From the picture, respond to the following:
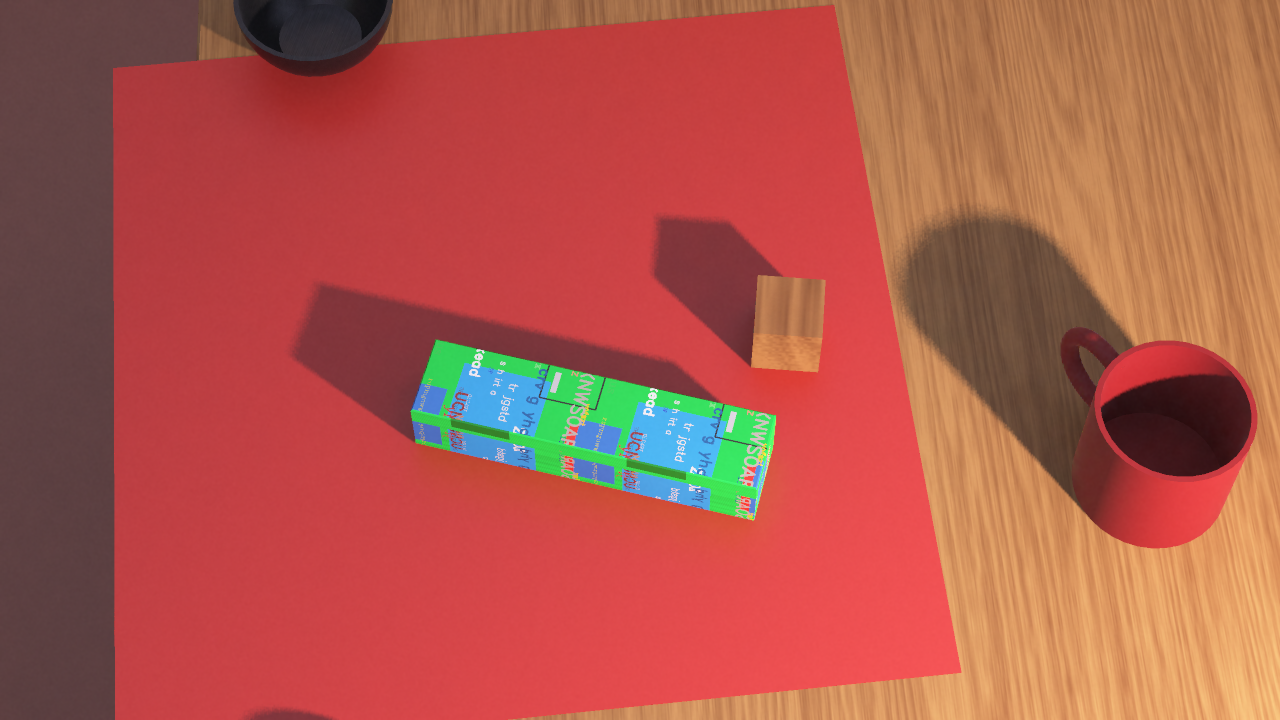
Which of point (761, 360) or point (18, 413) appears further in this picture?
point (18, 413)

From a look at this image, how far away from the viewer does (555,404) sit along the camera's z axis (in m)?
1.271

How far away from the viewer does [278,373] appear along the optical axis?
132.2cm

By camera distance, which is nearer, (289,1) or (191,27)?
(289,1)

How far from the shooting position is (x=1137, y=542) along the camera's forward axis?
4.159ft

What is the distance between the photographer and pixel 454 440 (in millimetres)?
1286

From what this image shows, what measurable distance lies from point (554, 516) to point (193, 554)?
18.8 cm

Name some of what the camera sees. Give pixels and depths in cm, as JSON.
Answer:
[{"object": "cube", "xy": [788, 323], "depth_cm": 129.6}, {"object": "bowl", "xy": [313, 32], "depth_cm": 143.4}]

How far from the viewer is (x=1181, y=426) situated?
1302 millimetres

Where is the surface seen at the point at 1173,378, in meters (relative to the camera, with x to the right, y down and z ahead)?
(0.278, 0.010, 1.272)

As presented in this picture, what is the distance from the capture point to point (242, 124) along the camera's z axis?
4.611 ft

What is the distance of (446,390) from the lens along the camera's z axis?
4.182 ft

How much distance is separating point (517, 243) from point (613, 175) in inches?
2.77

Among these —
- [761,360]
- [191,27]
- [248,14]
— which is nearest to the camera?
[761,360]

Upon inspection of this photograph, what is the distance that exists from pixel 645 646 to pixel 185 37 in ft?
4.362

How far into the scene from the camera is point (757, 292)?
4.284 feet

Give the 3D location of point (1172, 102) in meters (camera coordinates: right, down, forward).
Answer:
(0.308, -0.149, 1.414)

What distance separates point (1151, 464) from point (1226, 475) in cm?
7.9
